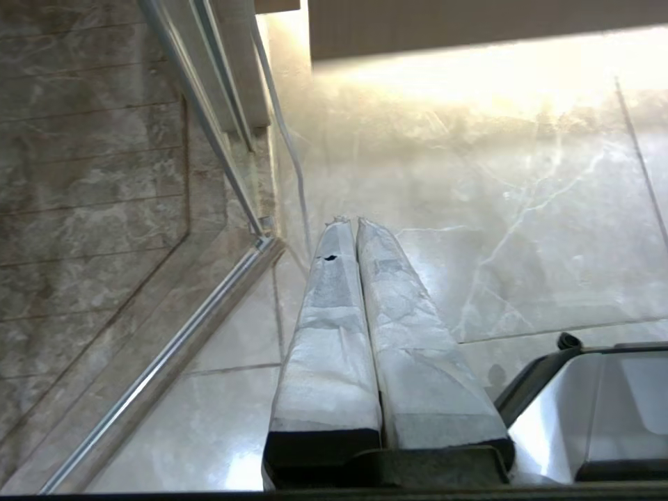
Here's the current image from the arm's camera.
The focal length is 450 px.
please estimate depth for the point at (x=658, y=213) Estimated at 69.8 cm.
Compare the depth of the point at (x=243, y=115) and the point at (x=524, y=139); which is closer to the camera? The point at (x=243, y=115) is in front.
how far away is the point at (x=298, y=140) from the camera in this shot I'd say 71.8 cm.
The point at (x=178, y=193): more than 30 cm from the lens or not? yes
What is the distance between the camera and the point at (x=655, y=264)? Roughly 67.7 cm.
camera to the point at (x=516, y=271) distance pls Estimated at 67.0 cm.
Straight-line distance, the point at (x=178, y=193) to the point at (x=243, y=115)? About 15.7 cm.
